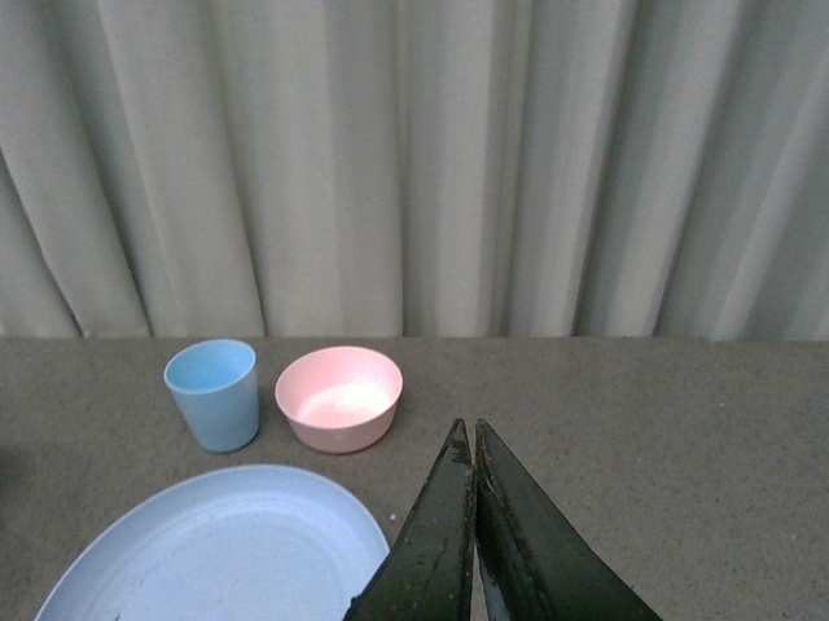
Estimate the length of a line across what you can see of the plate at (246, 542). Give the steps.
Actual span ≈ 20.3 cm
Edge pixels: (92, 543), (386, 543)
Span in pixels = 386 − 92 = 294 px
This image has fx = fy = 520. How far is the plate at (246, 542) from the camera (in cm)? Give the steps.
Distance from the camera = focal length × actual span ÷ span in pixels = 520 × 20.3 ÷ 294 = 35.9 cm
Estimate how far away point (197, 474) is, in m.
0.45
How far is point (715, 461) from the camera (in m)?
0.46
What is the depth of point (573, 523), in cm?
40.2
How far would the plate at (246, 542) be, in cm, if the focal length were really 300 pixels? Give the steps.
Distance from the camera = focal length × actual span ÷ span in pixels = 300 × 20.3 ÷ 294 = 20.7 cm
